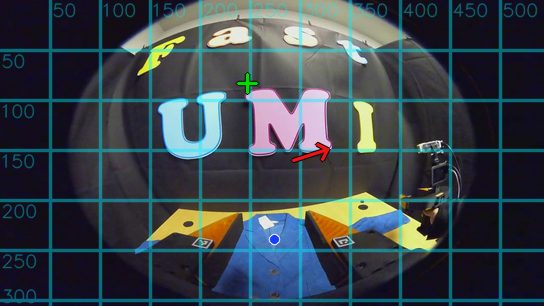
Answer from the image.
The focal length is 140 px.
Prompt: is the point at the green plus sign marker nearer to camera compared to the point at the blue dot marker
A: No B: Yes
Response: A: No

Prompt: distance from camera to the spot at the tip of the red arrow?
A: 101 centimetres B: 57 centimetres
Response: B: 57 centimetres

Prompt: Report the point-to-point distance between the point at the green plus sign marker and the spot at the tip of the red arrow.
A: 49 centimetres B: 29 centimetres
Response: A: 49 centimetres

